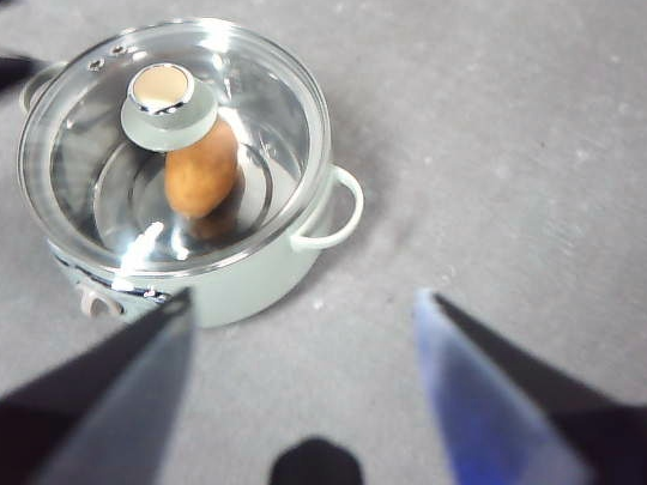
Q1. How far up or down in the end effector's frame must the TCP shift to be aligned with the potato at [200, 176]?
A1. down by 7.2 centimeters

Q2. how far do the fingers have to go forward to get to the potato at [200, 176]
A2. approx. 30.1 centimeters

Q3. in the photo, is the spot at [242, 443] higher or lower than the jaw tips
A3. lower

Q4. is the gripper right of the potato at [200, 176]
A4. yes

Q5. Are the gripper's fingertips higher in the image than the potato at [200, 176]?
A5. no

